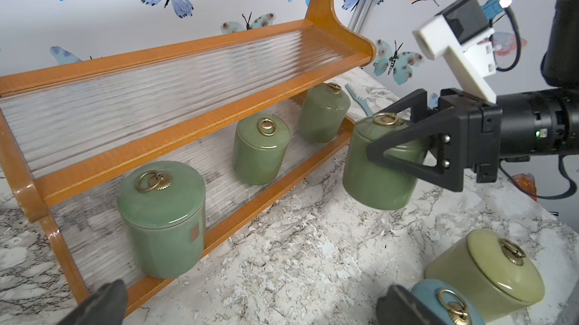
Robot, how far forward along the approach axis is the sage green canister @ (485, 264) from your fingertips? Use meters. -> about 0.141 metres
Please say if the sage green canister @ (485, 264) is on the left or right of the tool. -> right
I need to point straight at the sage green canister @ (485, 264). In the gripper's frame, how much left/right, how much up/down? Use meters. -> 0.255 metres to the right, 0.155 metres down
